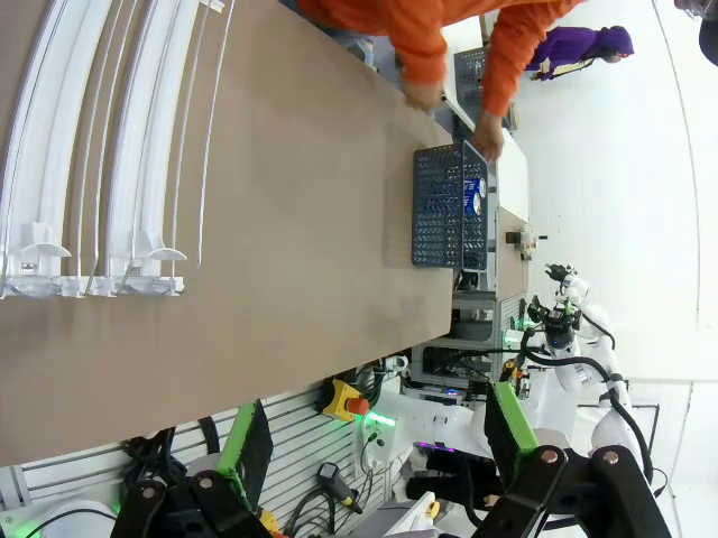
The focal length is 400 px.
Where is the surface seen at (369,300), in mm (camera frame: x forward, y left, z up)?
(784, -6, -22)

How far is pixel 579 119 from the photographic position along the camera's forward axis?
360.9 cm

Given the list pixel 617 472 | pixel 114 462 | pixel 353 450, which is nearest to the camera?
pixel 617 472

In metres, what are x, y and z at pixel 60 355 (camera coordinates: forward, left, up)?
(0.301, 0.288, -0.062)

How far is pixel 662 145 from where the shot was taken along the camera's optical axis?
10.259ft

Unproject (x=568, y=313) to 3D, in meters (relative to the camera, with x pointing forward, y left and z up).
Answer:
(0.998, -0.542, -0.064)

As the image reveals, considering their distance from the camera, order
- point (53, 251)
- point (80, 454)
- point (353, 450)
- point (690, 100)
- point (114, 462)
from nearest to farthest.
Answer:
point (53, 251) → point (80, 454) → point (114, 462) → point (353, 450) → point (690, 100)

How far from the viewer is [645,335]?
11.003 ft

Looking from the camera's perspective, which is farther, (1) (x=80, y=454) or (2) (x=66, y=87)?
(1) (x=80, y=454)

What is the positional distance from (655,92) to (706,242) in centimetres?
162.8

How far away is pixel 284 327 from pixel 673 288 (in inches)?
159.16

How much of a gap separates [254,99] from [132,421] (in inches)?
17.00

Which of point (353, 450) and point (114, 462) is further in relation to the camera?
point (353, 450)

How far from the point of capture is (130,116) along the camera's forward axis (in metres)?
0.344

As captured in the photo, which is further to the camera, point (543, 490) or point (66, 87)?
point (66, 87)

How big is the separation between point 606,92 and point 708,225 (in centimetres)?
173.6

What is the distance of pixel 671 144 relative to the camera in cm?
306.8

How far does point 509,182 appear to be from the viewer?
296.0cm

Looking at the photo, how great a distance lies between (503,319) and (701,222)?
2459 millimetres

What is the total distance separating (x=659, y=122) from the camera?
311.8 cm

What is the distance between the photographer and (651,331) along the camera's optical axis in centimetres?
331.9

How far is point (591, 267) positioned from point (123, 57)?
4.197 metres

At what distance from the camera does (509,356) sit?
284.4 centimetres
